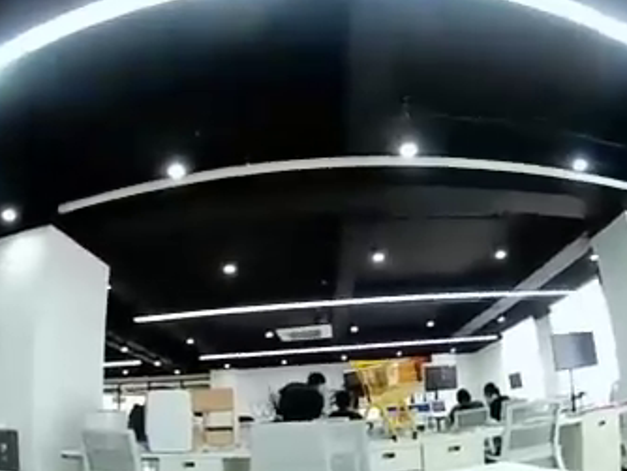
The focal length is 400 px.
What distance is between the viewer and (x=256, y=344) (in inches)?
205.09

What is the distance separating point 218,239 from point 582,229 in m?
4.427

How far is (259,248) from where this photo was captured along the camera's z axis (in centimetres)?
449.6

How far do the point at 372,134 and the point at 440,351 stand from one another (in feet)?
12.918

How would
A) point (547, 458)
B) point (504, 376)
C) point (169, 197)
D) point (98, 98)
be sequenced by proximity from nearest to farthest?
point (547, 458), point (98, 98), point (169, 197), point (504, 376)

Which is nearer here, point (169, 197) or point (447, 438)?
point (447, 438)

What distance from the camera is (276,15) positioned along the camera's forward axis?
208.1 centimetres

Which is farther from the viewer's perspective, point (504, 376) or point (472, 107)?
point (504, 376)

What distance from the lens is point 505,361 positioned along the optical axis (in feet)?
18.539

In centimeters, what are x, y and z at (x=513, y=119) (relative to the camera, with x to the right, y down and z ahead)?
(156.1, -101.8, 278.9)

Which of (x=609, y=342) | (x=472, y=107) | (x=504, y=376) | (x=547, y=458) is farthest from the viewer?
(x=504, y=376)

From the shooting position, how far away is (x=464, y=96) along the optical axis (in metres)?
2.650

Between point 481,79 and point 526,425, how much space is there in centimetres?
230.0

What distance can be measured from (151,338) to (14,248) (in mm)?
2740

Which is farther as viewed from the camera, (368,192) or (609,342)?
(609,342)

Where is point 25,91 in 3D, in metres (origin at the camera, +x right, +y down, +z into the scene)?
(-1.865, -1.164, 2.081)

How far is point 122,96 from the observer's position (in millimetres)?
2415

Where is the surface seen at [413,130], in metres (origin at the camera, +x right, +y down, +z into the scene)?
(0.782, -0.858, 2.995)

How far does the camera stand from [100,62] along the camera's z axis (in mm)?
2117

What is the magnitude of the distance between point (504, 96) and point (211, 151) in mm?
2270

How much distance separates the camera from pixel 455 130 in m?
2.974

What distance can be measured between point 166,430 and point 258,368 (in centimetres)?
331.5

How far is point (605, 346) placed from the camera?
180.11 inches
